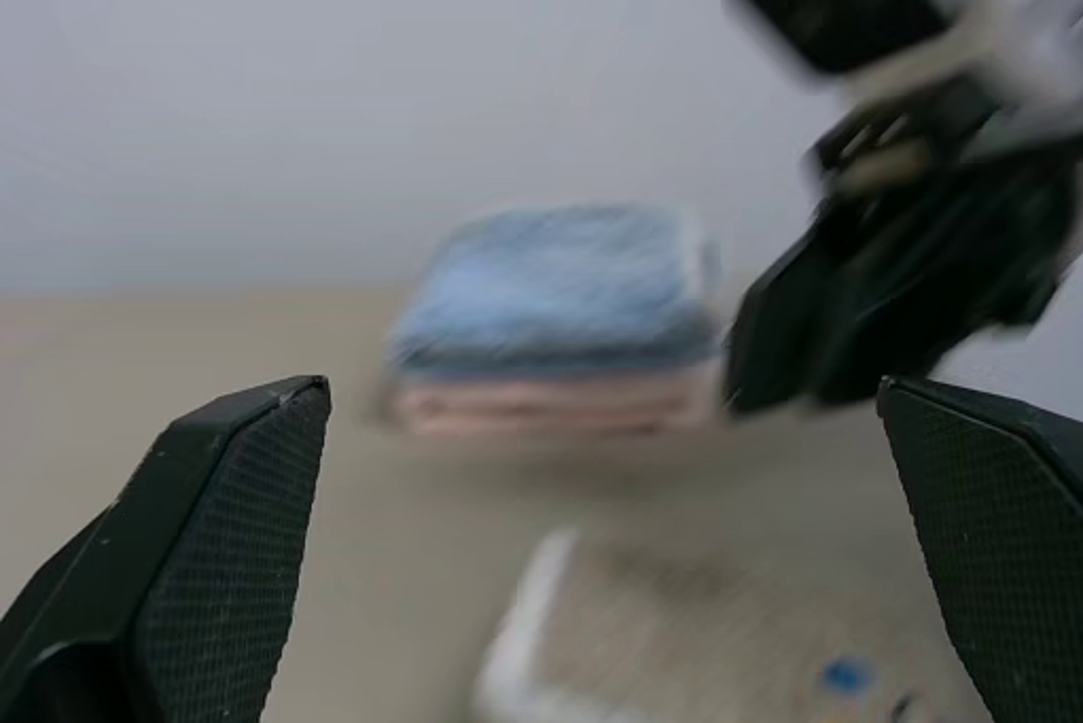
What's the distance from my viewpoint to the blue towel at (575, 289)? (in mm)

378 millimetres

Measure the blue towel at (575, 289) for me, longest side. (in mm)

139 millimetres

